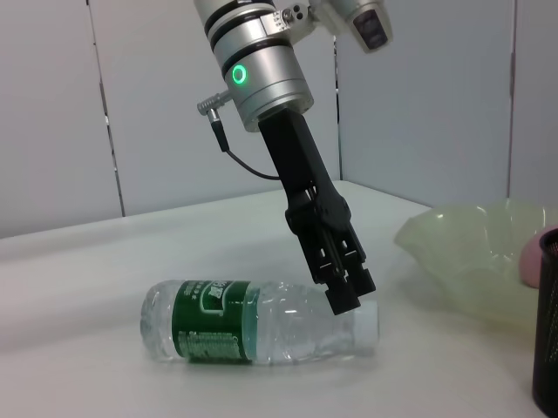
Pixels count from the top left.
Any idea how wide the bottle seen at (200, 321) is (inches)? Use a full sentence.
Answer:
The real-world width of the bottle seen at (200, 321) is close to 2.3 in.
